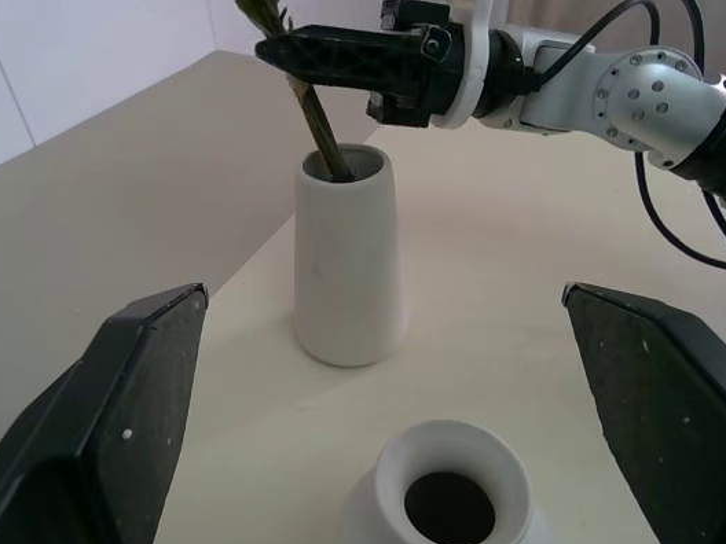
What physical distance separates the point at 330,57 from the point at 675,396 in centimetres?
22.2

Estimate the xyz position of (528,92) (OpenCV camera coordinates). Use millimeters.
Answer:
(89, -97, 295)

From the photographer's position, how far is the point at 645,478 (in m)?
0.080

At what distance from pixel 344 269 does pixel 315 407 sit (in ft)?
0.301

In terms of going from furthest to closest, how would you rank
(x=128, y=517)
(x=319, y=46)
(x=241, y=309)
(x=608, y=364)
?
1. (x=241, y=309)
2. (x=319, y=46)
3. (x=608, y=364)
4. (x=128, y=517)

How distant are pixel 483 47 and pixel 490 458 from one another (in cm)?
19.5

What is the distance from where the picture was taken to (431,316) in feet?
1.322

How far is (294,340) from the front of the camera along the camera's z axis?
0.387 metres

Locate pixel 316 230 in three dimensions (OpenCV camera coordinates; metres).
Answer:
(-0.027, -0.024, 0.310)

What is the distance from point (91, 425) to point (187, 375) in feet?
0.107

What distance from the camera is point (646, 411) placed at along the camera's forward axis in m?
0.080

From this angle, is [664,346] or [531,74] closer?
[664,346]

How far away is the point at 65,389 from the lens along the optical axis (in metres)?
0.063

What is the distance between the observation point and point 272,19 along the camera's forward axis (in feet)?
0.794

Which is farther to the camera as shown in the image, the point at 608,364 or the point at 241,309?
the point at 241,309

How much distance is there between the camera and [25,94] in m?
0.630

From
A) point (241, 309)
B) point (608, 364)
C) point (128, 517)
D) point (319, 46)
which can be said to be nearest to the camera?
point (128, 517)

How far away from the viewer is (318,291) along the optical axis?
13.37 inches

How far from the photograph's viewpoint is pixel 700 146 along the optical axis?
0.955 ft

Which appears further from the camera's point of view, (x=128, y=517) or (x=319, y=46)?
(x=319, y=46)

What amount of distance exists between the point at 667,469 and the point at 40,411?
0.265ft

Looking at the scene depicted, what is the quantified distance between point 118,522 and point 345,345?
0.970 feet

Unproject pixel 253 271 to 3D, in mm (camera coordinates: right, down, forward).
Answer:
(-90, -1, 445)
